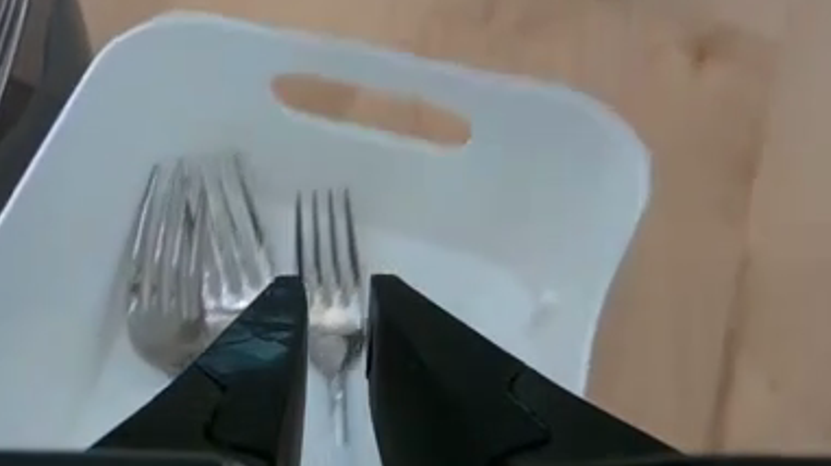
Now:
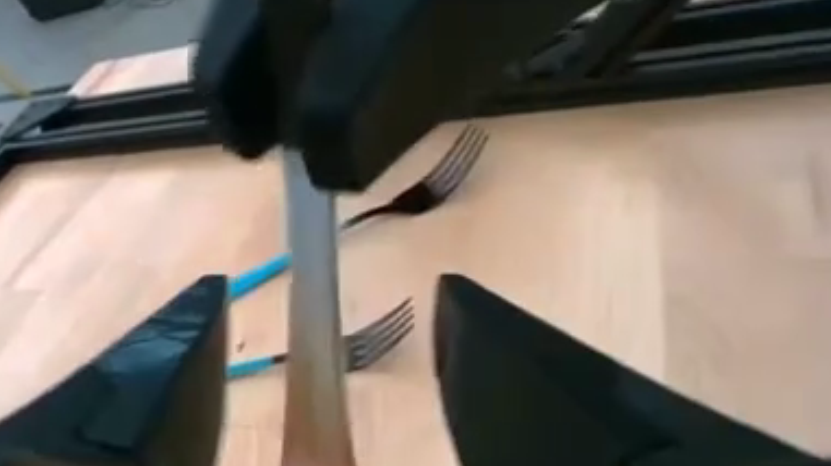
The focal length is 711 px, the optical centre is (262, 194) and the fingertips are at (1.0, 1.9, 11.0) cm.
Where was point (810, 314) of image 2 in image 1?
out of view
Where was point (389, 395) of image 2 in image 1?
[601, 13]
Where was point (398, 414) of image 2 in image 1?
[611, 33]
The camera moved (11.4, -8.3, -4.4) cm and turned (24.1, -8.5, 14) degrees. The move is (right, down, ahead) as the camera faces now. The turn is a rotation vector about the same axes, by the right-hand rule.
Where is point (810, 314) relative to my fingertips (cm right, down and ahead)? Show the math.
Same point in image 1: out of view, so can't triangulate
Depth ~ 27.1 cm
Right of the camera ~ 21.2 cm
Down from the camera ~ 4.6 cm
Offset = (right, down, depth) - fingertips = (21.2, 4.6, 27.1) - (1.0, 1.9, 11.0) = (20.2, 2.7, 16.1) cm
Would the fingertips close on that exact spot? no
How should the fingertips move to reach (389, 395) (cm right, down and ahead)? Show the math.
Same point in image 1: (601, 13)
Lens distortion: small
Without the rotation = (601, 13) rotated by (-24.1, 8.5, -14) degrees = (702, 219)
Disparity in x = 702 - 389 = 313 px
Pixels from centre = 702 - 262 = 440 px
Depth = (focal length * move right - pixels from centre * move ahead) / disparity = (711 * 11.4 - 440 * (-4.4)) / 313 = (8105.4 - (-1936)) / 313 = 10041.4 / 313 = 32.1 cm
Right of the camera = (x - centre x) * depth / focal length = (389 - 262) * 32.1 / 711 = 5.7 cm
Down from the camera = (y - centre y) * depth / focal length = (395 - 194) * 32.1 / 711 = 9.1 cm
Offset = (right, down, depth) - fingertips = (5.7, 9.1, 32.1) - (1.0, 1.9, 11.0) = (4.7, 7.2, 21.1) cm
Would the fingertips close on that exact spot? no
